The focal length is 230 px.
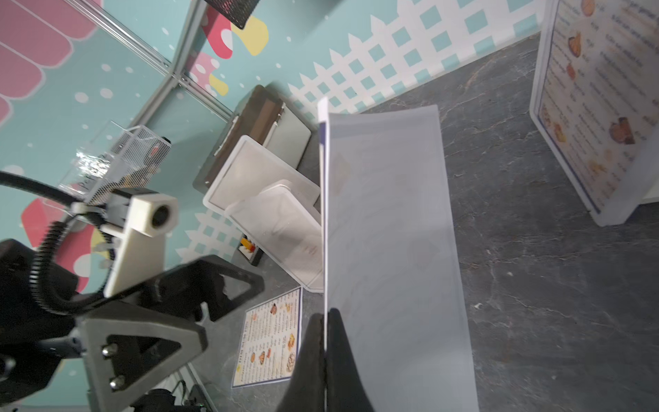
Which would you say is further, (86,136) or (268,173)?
(86,136)

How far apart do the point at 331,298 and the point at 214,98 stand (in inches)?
37.51

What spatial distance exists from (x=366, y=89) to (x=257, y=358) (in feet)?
2.120

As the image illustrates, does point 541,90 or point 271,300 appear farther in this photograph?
point 271,300

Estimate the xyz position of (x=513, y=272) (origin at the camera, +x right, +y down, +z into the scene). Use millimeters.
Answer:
(201, 67, 264)

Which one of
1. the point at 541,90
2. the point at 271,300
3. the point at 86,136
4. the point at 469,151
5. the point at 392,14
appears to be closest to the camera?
the point at 541,90

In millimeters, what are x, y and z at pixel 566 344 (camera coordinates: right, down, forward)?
(209, 114, 218)

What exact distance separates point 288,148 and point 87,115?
22.27 inches

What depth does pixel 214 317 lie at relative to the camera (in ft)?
0.786

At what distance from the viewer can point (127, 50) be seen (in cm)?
69.8

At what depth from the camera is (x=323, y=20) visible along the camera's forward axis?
503 mm

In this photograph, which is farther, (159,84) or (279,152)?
(159,84)

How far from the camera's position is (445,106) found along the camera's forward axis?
43.8 centimetres

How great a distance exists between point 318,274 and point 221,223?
0.579 metres

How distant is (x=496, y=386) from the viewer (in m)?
0.235

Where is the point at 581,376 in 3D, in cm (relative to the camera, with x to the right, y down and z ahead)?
(20.8, 13.1, 20.5)

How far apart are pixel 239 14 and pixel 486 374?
0.545 meters

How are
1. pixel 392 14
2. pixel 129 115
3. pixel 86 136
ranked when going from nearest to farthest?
pixel 392 14 < pixel 86 136 < pixel 129 115

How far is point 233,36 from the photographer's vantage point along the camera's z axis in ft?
1.980

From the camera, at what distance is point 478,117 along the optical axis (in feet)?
1.243

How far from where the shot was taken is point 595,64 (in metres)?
0.185

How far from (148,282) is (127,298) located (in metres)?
0.017

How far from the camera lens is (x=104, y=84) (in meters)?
0.658
